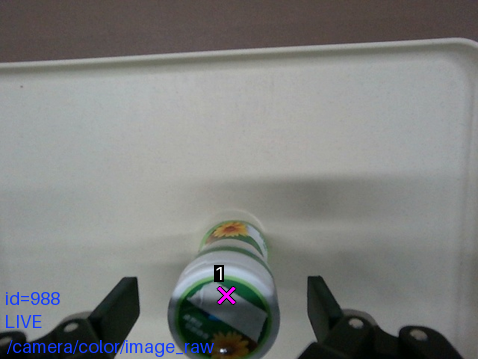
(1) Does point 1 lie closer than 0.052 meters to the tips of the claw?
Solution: yes
